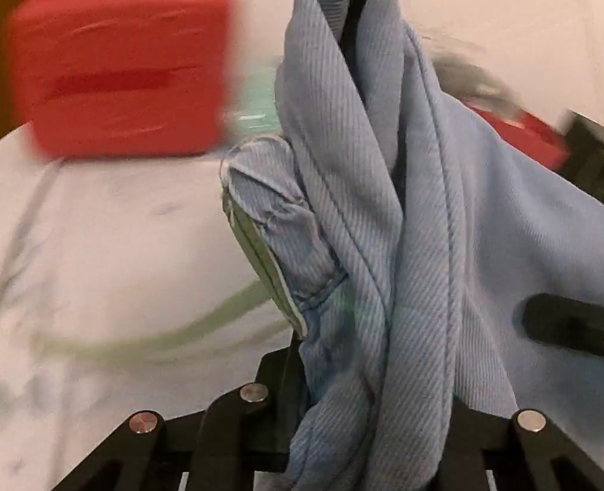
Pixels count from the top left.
Check whether the spot at pixel [404, 221] lies at a greater depth than the red case at [119, 65].
=> no
For this image, determine the depth of the spot at pixel [133, 311]. Give it in mm.
=> 401 millimeters
Depth estimate for the spot at pixel [108, 339], please. Give it in mm.
=> 372 millimeters
Estimate how far from the lens the white printed tablecloth at [60, 301] is. Give it in mm.
=> 383 millimeters
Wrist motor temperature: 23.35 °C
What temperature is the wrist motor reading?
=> The wrist motor reads 23.35 °C.
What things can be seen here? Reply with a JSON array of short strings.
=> ["light blue ribbed fabric", "black gripper parts", "red case", "whitish surface covering", "blurry red and dark items"]
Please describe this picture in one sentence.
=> A black gripper holds up a bunched piece of light blue ribbed fabric above a whitish surface, with a red case and other blurry items in the background.
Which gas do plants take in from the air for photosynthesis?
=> Carbon dioxide
